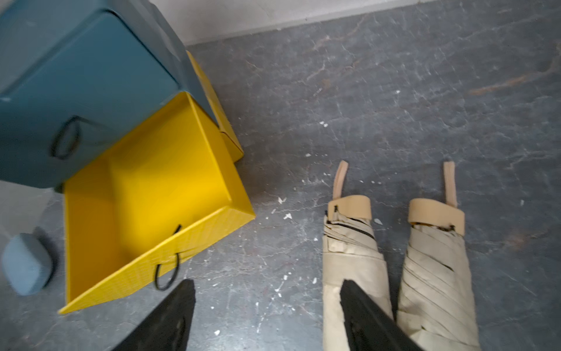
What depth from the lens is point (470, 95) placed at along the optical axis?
0.834ft

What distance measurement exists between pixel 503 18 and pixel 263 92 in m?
0.35

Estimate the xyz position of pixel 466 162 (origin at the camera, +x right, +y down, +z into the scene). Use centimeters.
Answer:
(23.2, -1.5, 23.2)

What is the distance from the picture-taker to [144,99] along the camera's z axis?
0.19 metres

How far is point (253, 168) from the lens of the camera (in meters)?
0.32

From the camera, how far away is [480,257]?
0.20m

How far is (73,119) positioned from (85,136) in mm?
20

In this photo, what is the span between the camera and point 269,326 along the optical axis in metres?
0.24

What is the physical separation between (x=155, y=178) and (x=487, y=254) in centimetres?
38.6

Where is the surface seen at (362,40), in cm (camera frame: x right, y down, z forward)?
(15.8, -21.6, 33.5)

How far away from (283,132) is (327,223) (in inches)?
6.06

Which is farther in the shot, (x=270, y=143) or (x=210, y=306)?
(x=270, y=143)

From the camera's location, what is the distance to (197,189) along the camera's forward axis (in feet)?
0.78

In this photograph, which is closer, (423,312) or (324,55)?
(423,312)

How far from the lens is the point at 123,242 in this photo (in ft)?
0.82

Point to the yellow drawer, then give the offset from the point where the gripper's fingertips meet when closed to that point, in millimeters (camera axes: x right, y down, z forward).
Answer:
(146, 188), offset (-166, -35, 167)

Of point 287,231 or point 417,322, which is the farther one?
point 287,231

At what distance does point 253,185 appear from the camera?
12.23 inches
